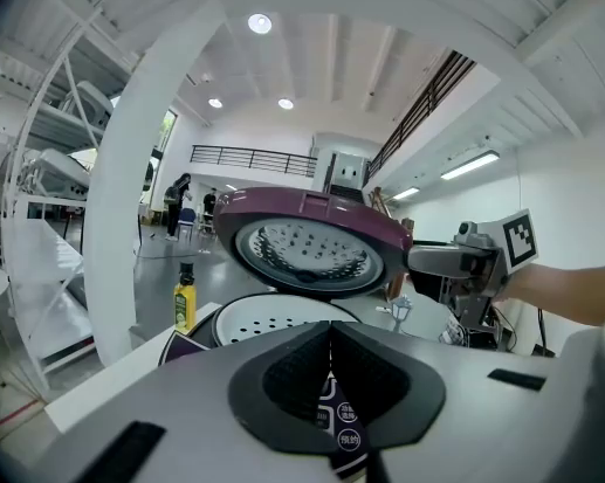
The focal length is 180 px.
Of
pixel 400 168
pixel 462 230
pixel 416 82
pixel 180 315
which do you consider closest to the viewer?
pixel 462 230

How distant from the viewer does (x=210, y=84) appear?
16.318 ft

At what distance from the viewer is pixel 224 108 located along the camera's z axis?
6.440 metres

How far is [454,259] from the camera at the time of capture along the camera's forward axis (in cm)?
14.3

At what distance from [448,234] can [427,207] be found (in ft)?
3.845

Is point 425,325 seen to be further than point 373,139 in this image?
No

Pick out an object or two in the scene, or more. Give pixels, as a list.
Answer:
- lid (311,239)

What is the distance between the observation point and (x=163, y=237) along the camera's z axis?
396.8 cm

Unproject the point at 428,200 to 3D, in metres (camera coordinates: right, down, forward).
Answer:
(3.210, -1.047, 3.778)

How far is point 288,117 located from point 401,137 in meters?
5.038

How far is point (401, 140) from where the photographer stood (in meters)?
3.199

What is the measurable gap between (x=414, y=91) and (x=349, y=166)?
3.963m

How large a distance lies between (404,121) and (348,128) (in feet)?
11.790

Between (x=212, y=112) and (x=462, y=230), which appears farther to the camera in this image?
(x=212, y=112)

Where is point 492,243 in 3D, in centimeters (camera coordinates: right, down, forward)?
(21.0, 0.5, 13.3)

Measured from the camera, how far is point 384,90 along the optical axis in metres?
4.662

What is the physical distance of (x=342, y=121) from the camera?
615.3cm

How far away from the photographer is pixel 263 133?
6527 millimetres
